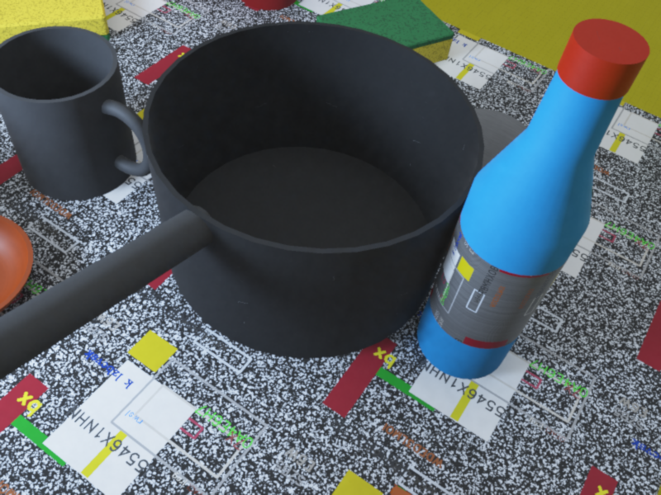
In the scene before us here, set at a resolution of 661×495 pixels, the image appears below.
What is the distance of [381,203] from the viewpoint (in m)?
0.497

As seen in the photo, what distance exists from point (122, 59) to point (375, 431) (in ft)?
1.313

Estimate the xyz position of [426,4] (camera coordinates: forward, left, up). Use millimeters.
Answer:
(1841, -274, 691)

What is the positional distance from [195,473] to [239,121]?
0.253 meters

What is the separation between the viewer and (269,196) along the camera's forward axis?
0.490 metres

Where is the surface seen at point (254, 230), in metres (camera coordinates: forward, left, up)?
(0.469, 0.055, 0.012)

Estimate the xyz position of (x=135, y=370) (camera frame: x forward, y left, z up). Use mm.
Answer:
(397, 119, -76)

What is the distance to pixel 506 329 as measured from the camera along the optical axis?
0.368 meters

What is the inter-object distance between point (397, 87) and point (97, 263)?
0.255 m

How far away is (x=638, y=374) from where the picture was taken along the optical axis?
429 millimetres

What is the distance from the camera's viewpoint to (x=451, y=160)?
43.5cm

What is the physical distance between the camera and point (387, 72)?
0.455 metres

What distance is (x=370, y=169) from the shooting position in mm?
518

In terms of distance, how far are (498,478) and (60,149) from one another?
34.9cm

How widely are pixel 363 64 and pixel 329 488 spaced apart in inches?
11.15

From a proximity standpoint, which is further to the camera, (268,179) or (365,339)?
(268,179)

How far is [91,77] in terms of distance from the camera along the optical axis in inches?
19.03

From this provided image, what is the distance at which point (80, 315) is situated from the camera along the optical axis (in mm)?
279

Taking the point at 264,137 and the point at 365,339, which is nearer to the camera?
the point at 365,339

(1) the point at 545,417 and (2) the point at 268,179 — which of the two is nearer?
(1) the point at 545,417

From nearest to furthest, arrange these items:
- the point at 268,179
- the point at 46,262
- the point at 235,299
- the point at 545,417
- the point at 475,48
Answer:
the point at 235,299, the point at 545,417, the point at 46,262, the point at 268,179, the point at 475,48

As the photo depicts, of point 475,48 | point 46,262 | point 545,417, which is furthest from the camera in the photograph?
point 475,48

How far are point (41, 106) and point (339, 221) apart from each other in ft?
0.701
